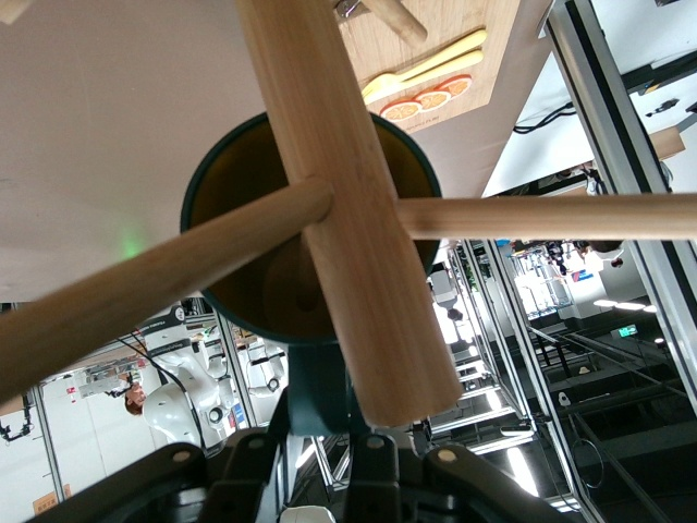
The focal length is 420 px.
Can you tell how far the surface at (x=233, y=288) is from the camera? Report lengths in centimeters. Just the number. 14
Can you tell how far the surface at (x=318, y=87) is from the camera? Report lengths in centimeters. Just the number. 10
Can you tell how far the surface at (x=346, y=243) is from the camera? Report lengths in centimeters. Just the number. 9
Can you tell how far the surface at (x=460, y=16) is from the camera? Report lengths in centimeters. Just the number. 42
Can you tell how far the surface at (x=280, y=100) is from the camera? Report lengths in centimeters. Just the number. 10
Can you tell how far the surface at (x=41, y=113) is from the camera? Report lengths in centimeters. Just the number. 39
